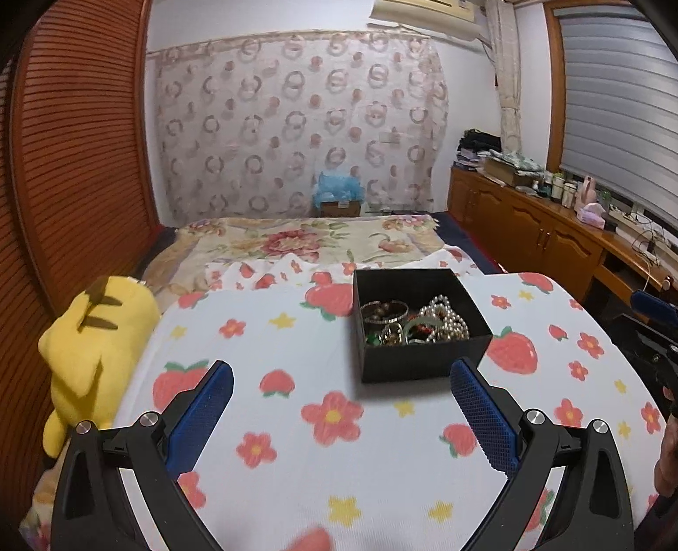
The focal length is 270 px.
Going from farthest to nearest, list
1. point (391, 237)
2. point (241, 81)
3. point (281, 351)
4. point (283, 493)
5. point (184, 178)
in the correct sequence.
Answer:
point (184, 178)
point (241, 81)
point (391, 237)
point (281, 351)
point (283, 493)

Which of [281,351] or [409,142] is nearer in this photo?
[281,351]

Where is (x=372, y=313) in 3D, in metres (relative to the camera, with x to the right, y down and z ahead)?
(0.042, 0.048, 0.339)

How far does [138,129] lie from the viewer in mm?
809

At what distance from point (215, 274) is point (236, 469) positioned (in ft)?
2.679

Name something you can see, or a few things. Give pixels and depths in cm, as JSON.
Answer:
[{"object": "strawberry-print cloth", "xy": [299, 469], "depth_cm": 17.6}]

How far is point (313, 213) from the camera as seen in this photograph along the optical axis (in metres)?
2.151

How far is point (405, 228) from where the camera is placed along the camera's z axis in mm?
1356

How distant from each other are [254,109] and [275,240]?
1.206 metres

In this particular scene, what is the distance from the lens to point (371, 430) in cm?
20.8

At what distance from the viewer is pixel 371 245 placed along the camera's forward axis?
1193 mm

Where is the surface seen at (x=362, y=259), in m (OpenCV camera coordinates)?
(0.096, -0.066, 1.090)

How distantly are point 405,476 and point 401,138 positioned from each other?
7.174ft

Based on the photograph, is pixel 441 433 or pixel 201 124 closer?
pixel 441 433

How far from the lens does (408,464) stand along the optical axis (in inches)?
6.97

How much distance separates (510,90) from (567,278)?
152.6 centimetres

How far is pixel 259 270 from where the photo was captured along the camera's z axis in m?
0.924

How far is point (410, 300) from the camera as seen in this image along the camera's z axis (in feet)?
1.133
